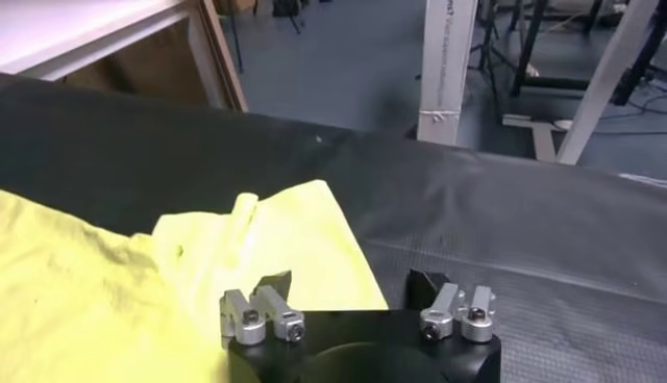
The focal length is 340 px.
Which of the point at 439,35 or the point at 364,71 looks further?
the point at 364,71

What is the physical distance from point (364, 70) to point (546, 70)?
111.0cm

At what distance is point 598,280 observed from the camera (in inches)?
8.38

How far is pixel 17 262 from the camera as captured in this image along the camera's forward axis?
0.860 ft

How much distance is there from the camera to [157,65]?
1.120 metres

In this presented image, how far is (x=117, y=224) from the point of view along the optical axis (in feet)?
0.935

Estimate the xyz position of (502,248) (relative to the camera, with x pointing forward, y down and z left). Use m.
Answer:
(0.236, 0.035, -0.116)

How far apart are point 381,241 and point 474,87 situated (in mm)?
1944

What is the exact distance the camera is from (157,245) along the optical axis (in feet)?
0.812

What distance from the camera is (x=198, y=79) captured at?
1.120 metres

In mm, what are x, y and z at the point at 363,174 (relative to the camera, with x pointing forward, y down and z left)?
(302, -20, -25)

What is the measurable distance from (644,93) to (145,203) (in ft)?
7.767

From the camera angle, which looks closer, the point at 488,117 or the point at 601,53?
the point at 488,117

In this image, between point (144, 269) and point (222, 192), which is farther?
point (222, 192)

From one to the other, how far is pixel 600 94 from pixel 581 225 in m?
1.030

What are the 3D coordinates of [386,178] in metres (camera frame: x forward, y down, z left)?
(0.297, -0.016, -0.044)

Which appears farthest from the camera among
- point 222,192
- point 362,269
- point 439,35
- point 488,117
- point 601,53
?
point 601,53

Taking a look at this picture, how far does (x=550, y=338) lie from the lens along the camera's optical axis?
191 millimetres

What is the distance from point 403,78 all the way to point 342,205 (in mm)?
2066

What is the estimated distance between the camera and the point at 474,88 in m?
1.913

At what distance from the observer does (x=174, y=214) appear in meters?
0.287

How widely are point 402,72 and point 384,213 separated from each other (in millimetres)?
2150

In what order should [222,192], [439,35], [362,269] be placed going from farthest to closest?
[439,35]
[222,192]
[362,269]
